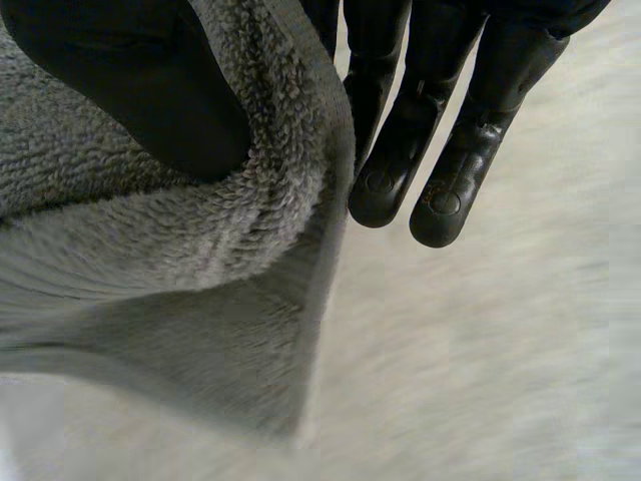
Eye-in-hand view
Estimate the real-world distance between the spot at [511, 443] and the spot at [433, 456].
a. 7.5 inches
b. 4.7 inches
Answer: b
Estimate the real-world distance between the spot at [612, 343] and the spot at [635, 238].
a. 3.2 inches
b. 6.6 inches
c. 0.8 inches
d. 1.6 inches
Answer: b
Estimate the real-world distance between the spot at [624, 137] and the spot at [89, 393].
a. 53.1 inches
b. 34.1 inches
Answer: b
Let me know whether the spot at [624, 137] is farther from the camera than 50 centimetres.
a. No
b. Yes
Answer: b
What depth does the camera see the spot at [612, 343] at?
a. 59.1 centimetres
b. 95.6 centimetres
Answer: a
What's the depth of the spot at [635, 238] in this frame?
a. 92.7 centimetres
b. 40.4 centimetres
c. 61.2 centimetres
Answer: c
